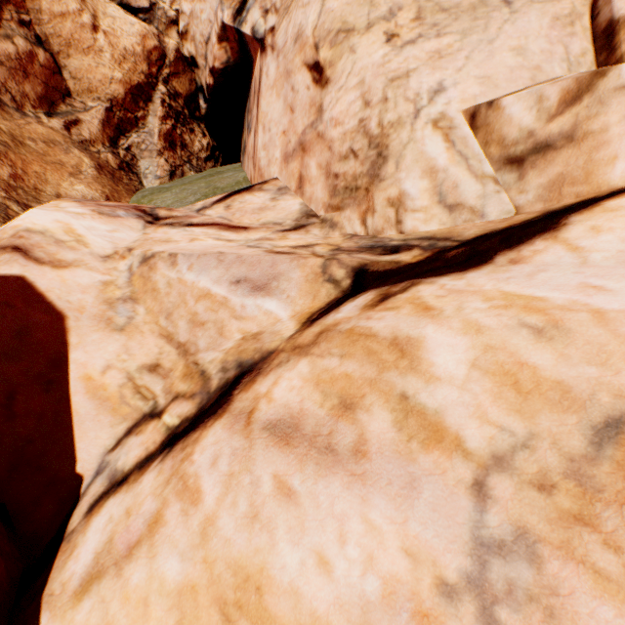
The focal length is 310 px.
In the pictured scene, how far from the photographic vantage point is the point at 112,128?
12.3 meters

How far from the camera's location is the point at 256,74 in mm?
10211

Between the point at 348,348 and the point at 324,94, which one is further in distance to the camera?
the point at 324,94

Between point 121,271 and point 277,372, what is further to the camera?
point 121,271

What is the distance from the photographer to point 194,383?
3896 millimetres

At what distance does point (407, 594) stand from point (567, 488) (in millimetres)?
1108

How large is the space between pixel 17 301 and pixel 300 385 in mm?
4980

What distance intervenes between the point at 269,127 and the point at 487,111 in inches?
247

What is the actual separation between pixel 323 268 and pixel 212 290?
1.86 meters

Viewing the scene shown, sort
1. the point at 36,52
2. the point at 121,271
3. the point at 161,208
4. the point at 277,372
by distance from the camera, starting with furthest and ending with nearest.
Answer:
the point at 36,52 → the point at 161,208 → the point at 121,271 → the point at 277,372

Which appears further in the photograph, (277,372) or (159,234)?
(159,234)

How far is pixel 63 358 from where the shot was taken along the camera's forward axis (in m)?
4.50

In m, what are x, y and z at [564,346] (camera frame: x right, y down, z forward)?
(1.70, 0.23, 2.11)

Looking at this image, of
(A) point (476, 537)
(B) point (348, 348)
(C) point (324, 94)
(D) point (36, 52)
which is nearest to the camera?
(A) point (476, 537)

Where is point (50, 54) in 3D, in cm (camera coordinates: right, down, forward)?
(-865, -852, 1030)

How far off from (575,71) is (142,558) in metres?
8.23

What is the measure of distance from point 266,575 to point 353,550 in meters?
0.62

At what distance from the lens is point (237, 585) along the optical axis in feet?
6.89

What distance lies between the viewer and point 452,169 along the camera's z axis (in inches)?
179

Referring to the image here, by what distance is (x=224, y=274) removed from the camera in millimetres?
5020

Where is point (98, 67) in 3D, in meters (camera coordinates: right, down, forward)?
(-7.61, -8.68, 11.09)

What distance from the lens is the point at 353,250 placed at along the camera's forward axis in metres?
4.88

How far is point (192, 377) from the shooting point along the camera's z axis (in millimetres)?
4043
